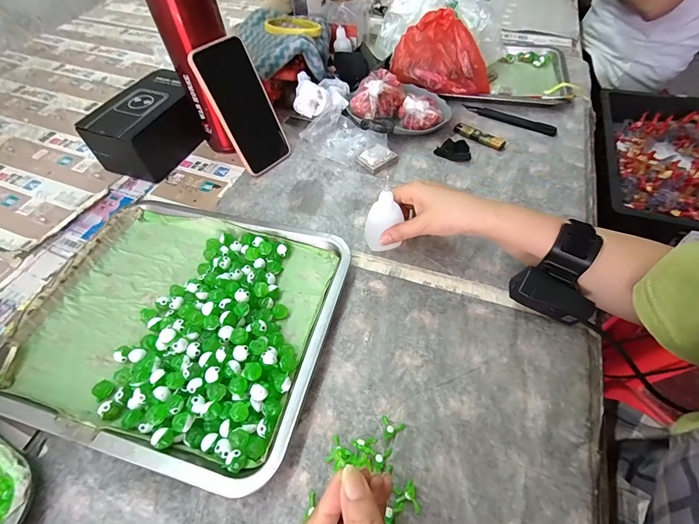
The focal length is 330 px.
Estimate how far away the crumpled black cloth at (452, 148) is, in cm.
49.8
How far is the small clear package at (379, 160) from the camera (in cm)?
49.7
